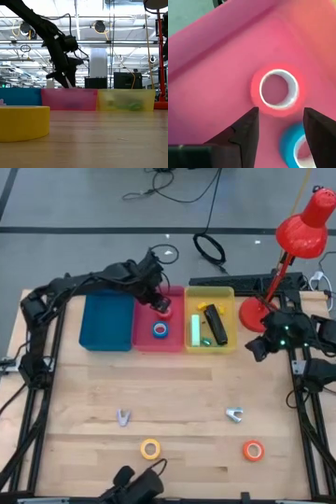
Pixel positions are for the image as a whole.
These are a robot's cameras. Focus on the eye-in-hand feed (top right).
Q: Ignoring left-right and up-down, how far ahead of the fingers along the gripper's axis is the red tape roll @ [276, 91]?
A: About 7.2cm.
